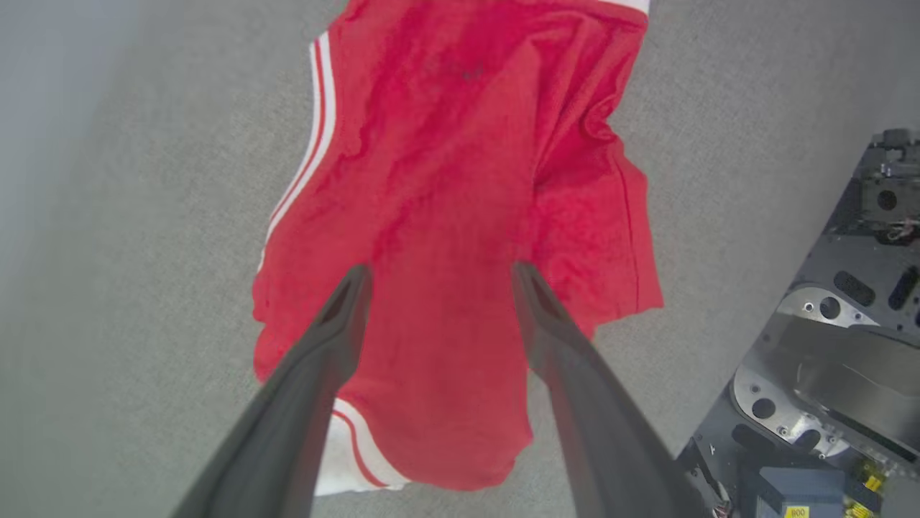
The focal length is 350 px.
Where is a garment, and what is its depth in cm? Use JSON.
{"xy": [468, 175], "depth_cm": 19.7}
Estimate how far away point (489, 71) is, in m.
0.204
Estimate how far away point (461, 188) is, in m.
0.197
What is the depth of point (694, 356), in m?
0.225
